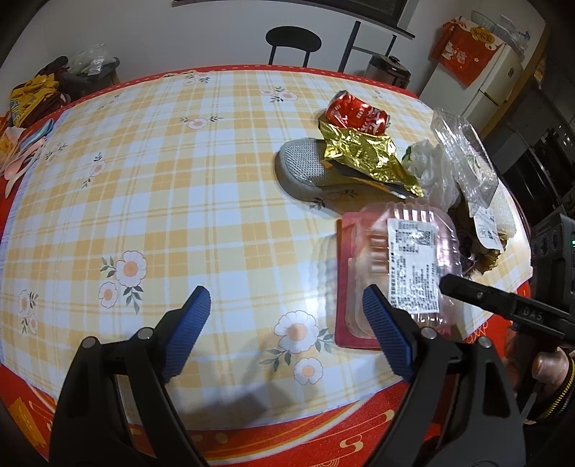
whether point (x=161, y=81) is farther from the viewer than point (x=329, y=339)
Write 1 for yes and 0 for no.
1
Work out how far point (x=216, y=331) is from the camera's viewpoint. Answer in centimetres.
approx. 17.0 cm
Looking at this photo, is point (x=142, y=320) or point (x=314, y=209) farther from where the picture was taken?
point (x=314, y=209)
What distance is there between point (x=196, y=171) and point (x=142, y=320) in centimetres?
approx. 17.8 cm
